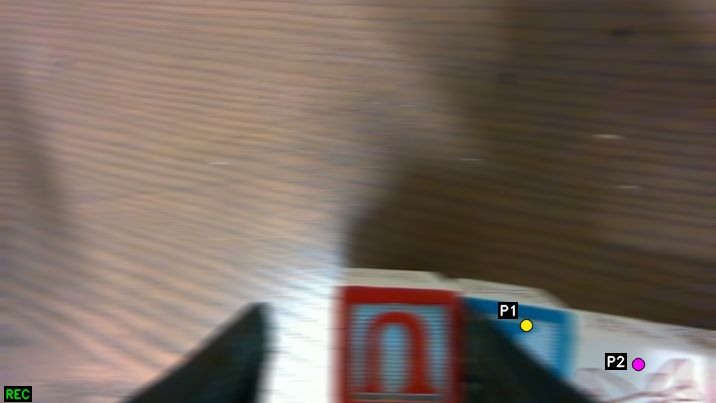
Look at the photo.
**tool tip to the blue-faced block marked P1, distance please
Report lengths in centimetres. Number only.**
4.5

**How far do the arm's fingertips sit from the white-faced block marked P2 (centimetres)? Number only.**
7.0

